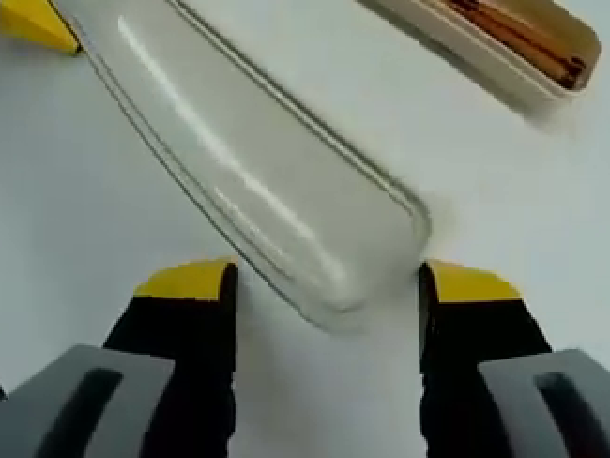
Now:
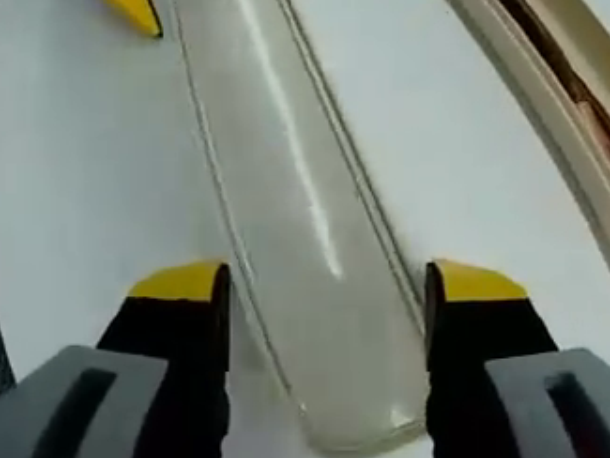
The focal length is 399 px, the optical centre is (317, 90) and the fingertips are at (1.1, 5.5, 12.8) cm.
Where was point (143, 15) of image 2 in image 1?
[60, 33]
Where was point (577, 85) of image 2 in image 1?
out of view
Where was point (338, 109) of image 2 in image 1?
[248, 59]
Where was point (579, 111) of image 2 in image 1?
out of view
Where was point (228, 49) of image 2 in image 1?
[135, 45]
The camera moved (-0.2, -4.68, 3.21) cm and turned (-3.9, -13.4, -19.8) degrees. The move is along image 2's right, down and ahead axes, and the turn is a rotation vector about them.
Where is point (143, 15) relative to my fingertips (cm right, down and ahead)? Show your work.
Same point in image 1: (60, 33)
Lens distortion: too large to triangulate
Depth ≈ 16.0 cm
Right of the camera ≈ -7.6 cm
Down from the camera ≈ -3.3 cm
Offset = (right, down, depth) - fingertips = (-7.6, -3.3, 16.0) - (1.1, 5.5, 12.8) = (-8.7, -8.8, 3.2) cm
Would closing now pinch that exact spot? no
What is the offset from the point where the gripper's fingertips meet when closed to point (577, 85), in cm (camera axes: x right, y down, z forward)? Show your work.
Same point in image 1: out of view, so can't triangulate
Depth ≈ 14.6 cm
Right of the camera ≈ 11.2 cm
Down from the camera ≈ -0.2 cm
Offset = (right, down, depth) - fingertips = (11.2, -0.2, 14.6) - (1.1, 5.5, 12.8) = (10.1, -5.7, 1.8) cm
Would closing now pinch that exact spot? no
